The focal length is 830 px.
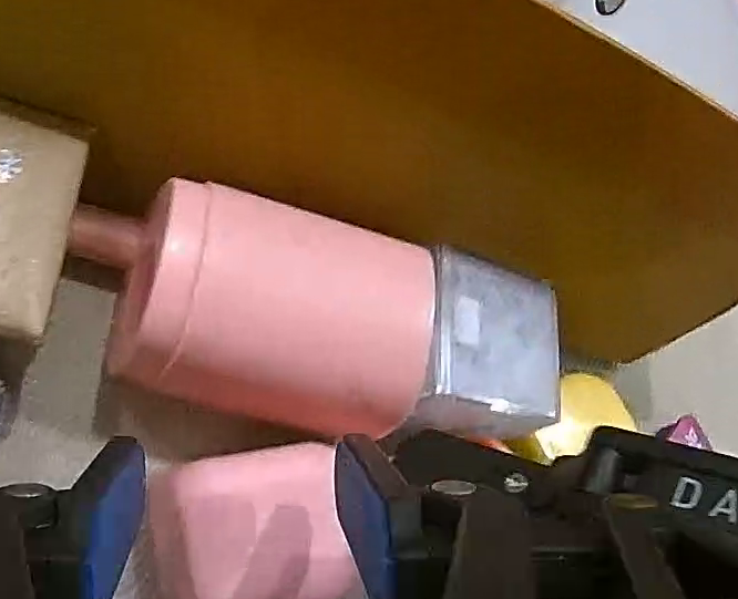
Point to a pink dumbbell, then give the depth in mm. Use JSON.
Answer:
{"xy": [270, 293], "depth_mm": 175}

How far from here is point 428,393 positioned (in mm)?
196

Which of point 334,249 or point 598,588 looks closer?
point 598,588

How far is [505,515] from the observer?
99 mm

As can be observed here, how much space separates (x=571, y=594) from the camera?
0.097 meters

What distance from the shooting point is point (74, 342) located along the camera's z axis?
199 millimetres

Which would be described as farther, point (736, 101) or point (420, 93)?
point (736, 101)

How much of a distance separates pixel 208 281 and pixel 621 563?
10.8cm

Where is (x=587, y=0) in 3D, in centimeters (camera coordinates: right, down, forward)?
(10.9, -14.1, 37.1)

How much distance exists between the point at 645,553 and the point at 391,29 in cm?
11.5

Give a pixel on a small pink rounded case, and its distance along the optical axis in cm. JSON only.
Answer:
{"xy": [238, 543], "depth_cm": 16.3}

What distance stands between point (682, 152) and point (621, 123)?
0.022m

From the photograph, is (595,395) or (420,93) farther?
(595,395)

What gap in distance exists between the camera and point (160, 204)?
6.97 inches

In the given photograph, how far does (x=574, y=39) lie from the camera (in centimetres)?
16.6

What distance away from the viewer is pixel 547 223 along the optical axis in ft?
0.723

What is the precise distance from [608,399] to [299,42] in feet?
0.536

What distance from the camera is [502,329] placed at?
0.215 m

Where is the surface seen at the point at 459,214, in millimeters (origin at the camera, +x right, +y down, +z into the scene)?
(24, -22, 216)
